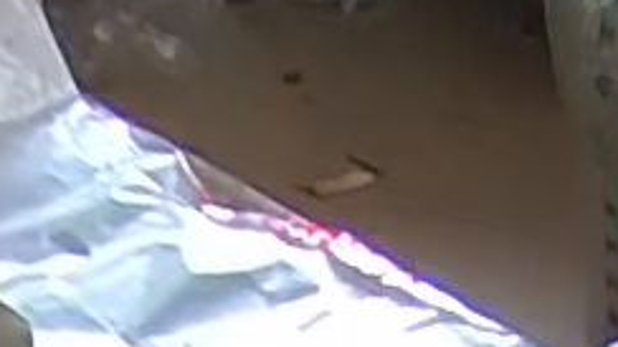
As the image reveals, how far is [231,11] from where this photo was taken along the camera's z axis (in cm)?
244.8

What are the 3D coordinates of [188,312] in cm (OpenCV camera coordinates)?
(-9.4, 10.9, 111.6)

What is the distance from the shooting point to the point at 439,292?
3.540 ft

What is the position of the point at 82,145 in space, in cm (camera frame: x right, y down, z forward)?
(-21.3, -2.6, 135.7)

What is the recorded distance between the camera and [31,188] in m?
1.307

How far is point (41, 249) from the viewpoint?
1235 mm

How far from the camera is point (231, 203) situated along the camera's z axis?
128.2 centimetres

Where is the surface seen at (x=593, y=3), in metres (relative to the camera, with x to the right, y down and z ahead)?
(0.248, -0.147, 1.247)

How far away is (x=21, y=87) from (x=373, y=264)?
471 millimetres

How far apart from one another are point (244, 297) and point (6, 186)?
31.1 centimetres

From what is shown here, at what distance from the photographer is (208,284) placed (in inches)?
44.74

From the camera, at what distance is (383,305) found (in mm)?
1076

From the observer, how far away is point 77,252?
4.007 ft

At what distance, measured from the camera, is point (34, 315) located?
1138 millimetres
